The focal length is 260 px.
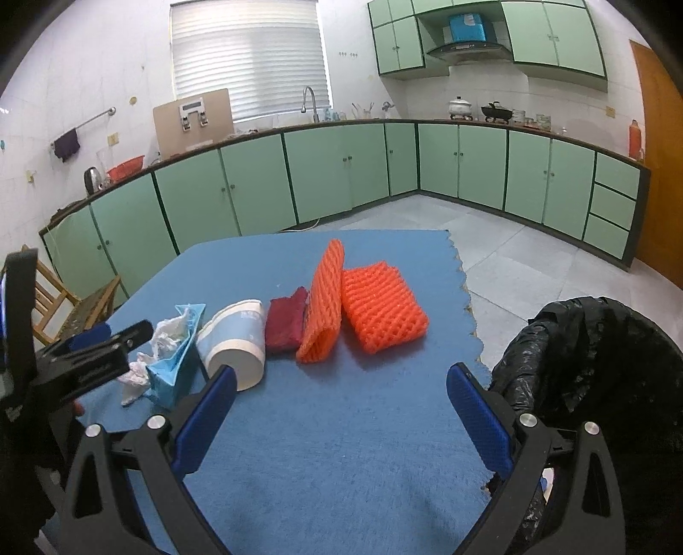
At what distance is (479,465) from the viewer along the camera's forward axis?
124mm

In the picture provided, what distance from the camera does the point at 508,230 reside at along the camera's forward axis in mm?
1579

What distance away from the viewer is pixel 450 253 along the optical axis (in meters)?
0.35

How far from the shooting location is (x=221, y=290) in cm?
34.8

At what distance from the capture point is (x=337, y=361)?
0.22m

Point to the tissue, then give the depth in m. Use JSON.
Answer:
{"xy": [167, 337], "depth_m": 0.211}

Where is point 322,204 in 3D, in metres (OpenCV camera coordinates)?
(-0.145, -0.641, 1.877)

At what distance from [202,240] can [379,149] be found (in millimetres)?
1547

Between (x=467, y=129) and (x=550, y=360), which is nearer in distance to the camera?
(x=550, y=360)

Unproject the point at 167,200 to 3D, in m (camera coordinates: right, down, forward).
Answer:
(-1.023, -0.528, 1.222)

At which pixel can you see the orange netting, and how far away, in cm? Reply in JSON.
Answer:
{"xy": [376, 312], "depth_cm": 22.4}

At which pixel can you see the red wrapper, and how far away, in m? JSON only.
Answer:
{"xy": [284, 327], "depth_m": 0.248}

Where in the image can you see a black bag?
(598,367)

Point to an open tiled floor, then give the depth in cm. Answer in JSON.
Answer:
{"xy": [512, 248], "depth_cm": 137.6}

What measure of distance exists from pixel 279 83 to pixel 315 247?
2.17m

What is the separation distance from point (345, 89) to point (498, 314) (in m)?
2.42

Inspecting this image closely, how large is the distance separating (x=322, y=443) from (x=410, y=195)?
2.59m

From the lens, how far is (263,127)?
143.7cm

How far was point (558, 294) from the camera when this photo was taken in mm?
964

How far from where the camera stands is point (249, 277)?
370 mm

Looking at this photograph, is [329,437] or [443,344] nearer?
[329,437]

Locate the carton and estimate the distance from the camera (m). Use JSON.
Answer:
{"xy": [177, 363], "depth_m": 0.189}
